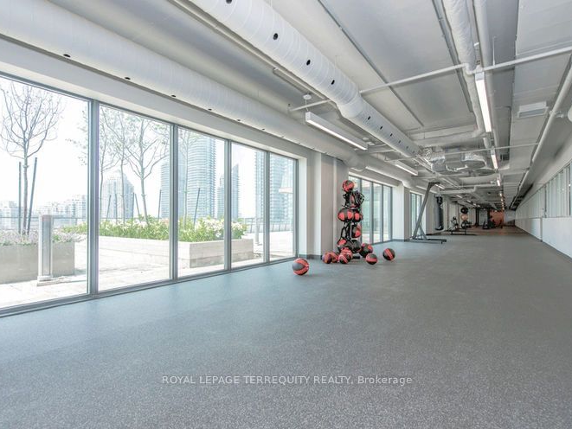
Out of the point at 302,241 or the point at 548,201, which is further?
the point at 548,201

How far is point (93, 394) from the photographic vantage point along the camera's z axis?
1878mm

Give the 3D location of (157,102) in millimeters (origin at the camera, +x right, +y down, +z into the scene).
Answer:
(-1794, -1569, 4286)

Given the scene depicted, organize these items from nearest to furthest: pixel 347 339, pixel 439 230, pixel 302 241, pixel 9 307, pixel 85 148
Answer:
pixel 347 339 < pixel 9 307 < pixel 85 148 < pixel 302 241 < pixel 439 230

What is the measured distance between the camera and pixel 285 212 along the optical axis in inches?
295

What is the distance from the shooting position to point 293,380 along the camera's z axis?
202cm

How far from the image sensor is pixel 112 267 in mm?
4358

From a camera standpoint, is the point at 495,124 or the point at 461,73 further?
the point at 495,124

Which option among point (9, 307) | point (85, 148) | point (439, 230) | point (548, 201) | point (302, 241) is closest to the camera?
point (9, 307)

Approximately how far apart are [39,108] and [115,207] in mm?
1461

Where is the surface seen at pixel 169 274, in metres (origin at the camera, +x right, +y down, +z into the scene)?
(-1.91, 0.98, 5.01)

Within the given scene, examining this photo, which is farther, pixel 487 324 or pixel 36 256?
pixel 36 256

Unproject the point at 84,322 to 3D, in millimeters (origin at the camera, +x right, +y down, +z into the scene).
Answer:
(-2076, 1109, 3152)

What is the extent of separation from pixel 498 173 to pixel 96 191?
11.7 metres

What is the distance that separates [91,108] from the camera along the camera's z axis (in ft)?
13.1

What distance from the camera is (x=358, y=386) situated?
6.39ft

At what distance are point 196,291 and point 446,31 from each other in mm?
4539

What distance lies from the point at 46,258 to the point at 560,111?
874cm

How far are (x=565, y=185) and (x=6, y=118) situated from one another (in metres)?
11.5

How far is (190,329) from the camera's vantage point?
9.66 ft

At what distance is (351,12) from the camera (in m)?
3.16

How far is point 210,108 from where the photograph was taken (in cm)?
403

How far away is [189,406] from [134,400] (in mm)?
343
